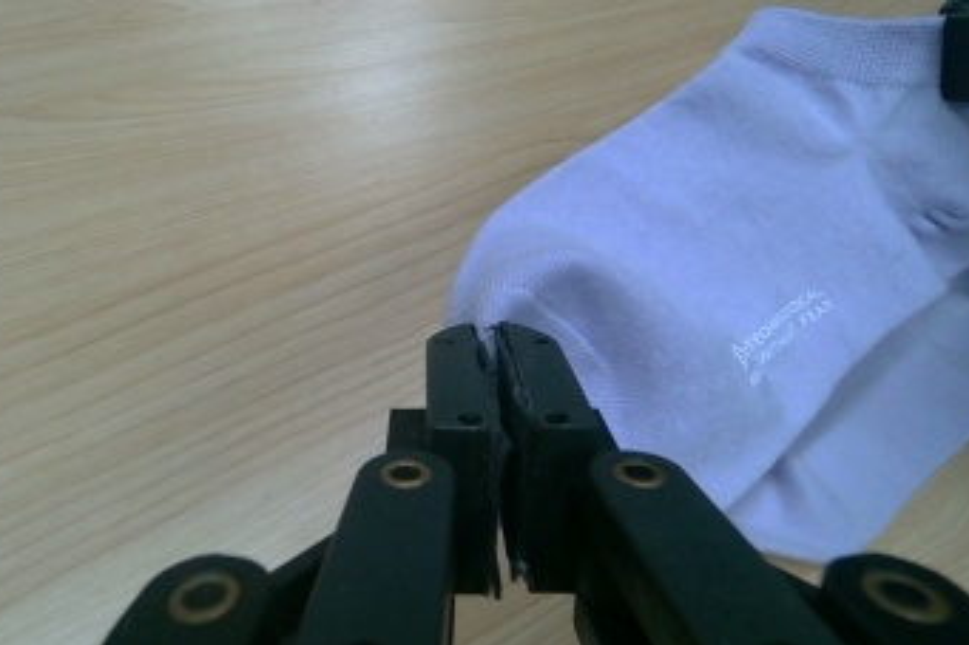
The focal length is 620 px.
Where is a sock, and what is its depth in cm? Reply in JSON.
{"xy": [734, 242], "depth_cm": 13.3}
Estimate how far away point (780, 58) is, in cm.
15.2
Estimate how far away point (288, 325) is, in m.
0.206
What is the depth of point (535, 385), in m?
0.084
